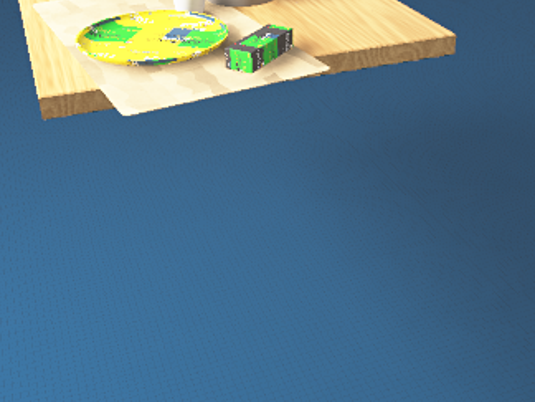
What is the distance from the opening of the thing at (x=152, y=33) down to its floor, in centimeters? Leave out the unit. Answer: 1.1
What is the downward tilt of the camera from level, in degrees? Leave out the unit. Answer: 32
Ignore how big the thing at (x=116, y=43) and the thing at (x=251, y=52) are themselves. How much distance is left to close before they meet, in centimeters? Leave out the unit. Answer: 3.1
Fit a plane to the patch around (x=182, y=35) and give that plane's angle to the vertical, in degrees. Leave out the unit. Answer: 90
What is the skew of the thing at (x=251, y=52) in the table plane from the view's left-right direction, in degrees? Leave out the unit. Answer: 59
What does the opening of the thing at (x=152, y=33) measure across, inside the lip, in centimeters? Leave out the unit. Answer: 18.4
